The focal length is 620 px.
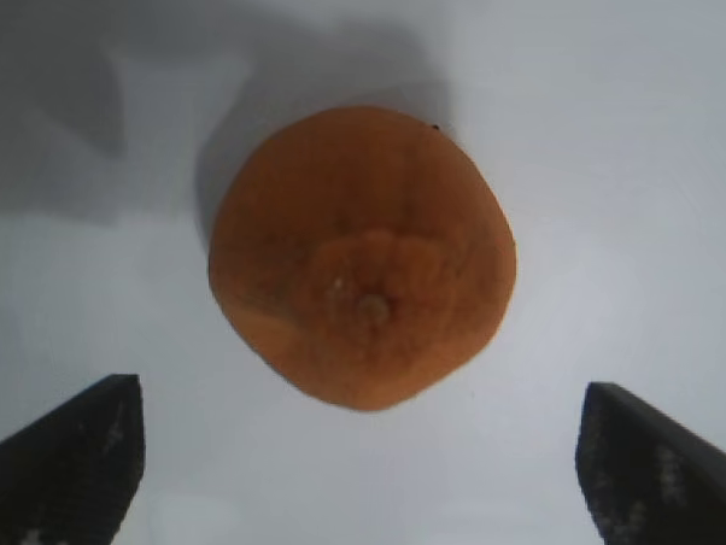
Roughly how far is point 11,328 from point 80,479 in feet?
0.244

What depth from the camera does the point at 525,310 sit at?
0.154 m

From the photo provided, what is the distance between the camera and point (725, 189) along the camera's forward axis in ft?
0.474

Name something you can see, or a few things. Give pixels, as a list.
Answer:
- orange (362, 253)

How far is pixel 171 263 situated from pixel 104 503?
0.062m

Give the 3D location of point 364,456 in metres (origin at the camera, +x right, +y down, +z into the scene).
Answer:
(0.000, 0.050, 0.168)

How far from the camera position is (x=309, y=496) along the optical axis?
0.172 meters

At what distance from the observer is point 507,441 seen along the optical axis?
0.541ft

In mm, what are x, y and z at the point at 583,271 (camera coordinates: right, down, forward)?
(53, 0, 151)

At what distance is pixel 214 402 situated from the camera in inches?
6.46

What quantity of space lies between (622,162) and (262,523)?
0.434ft

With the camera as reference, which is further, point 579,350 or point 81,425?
point 579,350

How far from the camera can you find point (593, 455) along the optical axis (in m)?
0.116

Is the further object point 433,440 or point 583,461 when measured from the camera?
point 433,440

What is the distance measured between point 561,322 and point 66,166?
0.406 ft

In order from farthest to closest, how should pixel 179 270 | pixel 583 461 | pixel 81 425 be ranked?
1. pixel 179 270
2. pixel 583 461
3. pixel 81 425

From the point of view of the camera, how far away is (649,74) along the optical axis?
5.38 inches

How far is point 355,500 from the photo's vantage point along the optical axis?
0.172 metres
